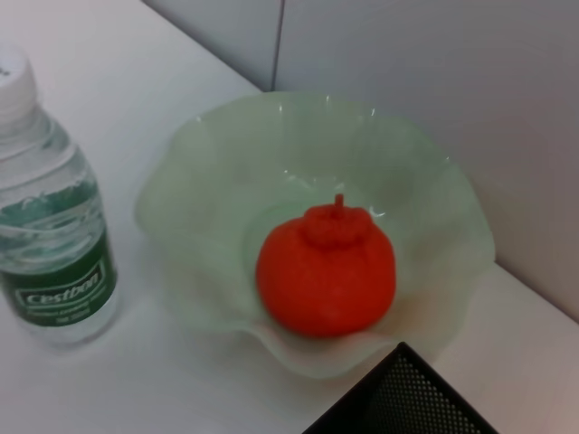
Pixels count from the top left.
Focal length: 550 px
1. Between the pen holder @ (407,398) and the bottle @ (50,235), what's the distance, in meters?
0.172 m
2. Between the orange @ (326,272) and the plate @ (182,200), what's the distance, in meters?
0.106 m
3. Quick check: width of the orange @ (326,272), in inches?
3.5 in
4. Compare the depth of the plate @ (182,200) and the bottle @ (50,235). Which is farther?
the plate
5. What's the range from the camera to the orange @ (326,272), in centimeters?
31.1 cm
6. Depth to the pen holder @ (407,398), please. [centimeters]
24.2 cm
